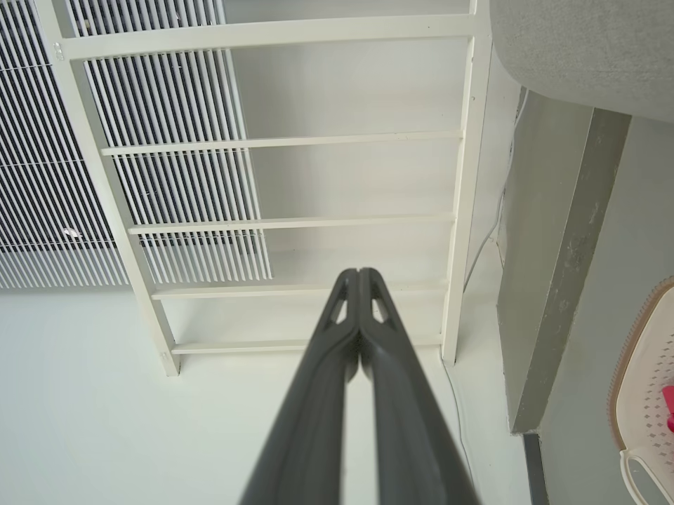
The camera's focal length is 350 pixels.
What's the spatial distance between the surface at (503, 255) and the basket at pixel (661, 344)?
(1) 639mm
(2) 180mm
(3) 1206mm
(4) 339mm
1
how far away is the basket at pixel (661, 344) from the camera in this shot
(1) 415mm
(2) 663mm
1
Please identify which of the surface at (503, 255) and the surface at (592, 344) is nearest the camera.
(1) the surface at (592, 344)
(2) the surface at (503, 255)
1
